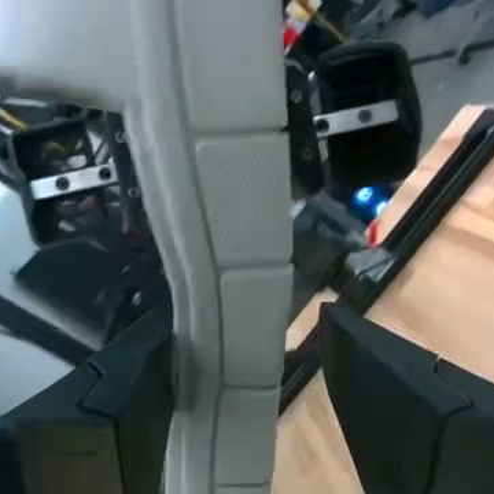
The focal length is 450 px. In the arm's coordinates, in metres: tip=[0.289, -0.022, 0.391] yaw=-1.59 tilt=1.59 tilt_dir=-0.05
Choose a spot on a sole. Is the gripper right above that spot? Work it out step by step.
Sole: at (221, 330)
Where the gripper would land: right of the picture
Offset right in the picture ~ -0.001 m
Offset up in the picture ~ -0.015 m
Picture right, in the arm's axes = (cos(yaw), sin(yaw)) = (cos(-1.59), sin(-1.59)) = (-0.019, -1.000)
Picture up, in the arm's axes = (-sin(yaw), cos(yaw)) = (1.000, -0.019)
Move = offset right * picture right + offset up * picture up = -0.001 * (-0.019, -1.000) + (-0.015) * (1.000, -0.019) = (-0.015, 0.001) m
Goal = tip + move = (0.289, -0.022) + (-0.015, 0.001) = (0.274, -0.021) m
Length of the move = sqrt((-0.015)**2 + 0.001**2) = 0.015 m
Lined up (within 0.02 m)? 0.015 < 0.02, so yes
